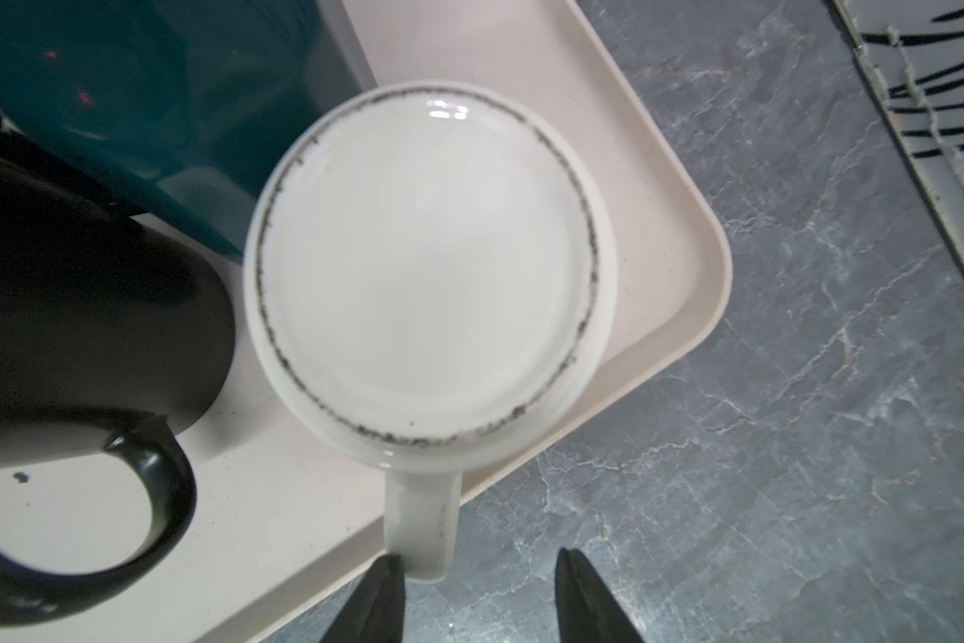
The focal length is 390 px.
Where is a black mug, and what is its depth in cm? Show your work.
Location: (85, 318)
Opposite edges: (83, 198), (83, 609)
Apparent size = 609 - 198 = 411 px
True size ≈ 10.1 cm
Distance from the camera = focal length * true size / apparent size = 390 * 10.1 / 411 = 9.6 cm
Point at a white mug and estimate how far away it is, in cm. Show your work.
Location: (430, 243)
Opposite edges: (265, 188), (564, 415)
Apparent size = sqrt((564 - 265)^2 + (415 - 188)^2) = 375 px
True size ≈ 7.4 cm
Distance from the camera = focal length * true size / apparent size = 390 * 7.4 / 375 = 7.7 cm
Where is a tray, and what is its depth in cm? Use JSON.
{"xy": [283, 537], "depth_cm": 15.5}
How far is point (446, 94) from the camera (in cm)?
8.3
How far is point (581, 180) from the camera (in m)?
0.08
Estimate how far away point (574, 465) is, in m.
0.16
